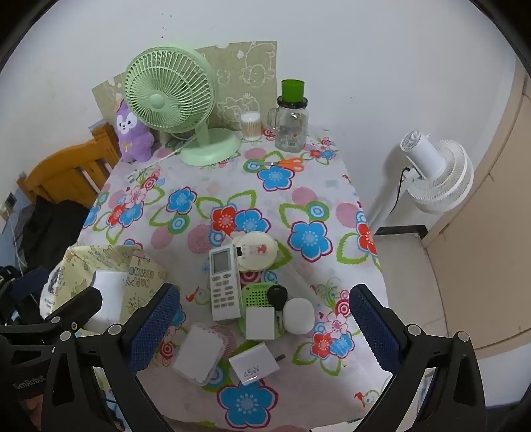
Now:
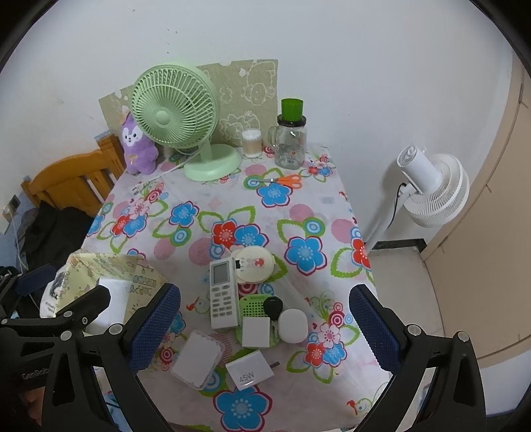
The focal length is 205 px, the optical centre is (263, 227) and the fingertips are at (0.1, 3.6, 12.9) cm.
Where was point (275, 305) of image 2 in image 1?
[279, 294]
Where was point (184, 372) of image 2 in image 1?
[186, 368]
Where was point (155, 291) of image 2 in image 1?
[153, 287]
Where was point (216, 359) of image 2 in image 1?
[219, 353]
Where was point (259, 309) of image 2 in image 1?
[262, 299]
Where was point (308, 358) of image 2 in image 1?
[315, 349]
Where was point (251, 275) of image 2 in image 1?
[254, 263]
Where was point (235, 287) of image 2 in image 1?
[237, 276]
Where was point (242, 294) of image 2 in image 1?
[244, 283]
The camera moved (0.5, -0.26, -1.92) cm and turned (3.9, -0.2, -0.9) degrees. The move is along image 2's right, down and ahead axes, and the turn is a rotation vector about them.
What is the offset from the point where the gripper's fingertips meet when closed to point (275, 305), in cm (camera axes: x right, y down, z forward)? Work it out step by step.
In image 1: (279, 294)
Lens distortion: small
Without the rotation = (279, 294) rotated by (-3.9, 0.2, 0.9) degrees = (279, 310)
Shift in y = 310 − 305 = 5 px, too small to triangulate
Estimated depth ≈ 30.2 cm
Right of the camera ≈ 1.8 cm
Down from the camera ≈ 12.0 cm
Offset = (right, down, depth) − fingertips = (1.8, 12.0, 30.2) − (0.1, 3.6, 12.9) = (1.7, 8.4, 17.3) cm
Is that point where the fingertips would close? no
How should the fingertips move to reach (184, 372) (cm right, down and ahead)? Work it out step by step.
In image 1: (186, 368)
Lens distortion: too large to triangulate
Estimated depth ≈ 22.2 cm
Right of the camera ≈ -11.4 cm
Down from the camera ≈ 20.7 cm
Offset = (right, down, depth) − fingertips = (-11.4, 20.7, 22.2) − (0.1, 3.6, 12.9) = (-11.5, 17.1, 9.3) cm
Is that point where the fingertips would close? no
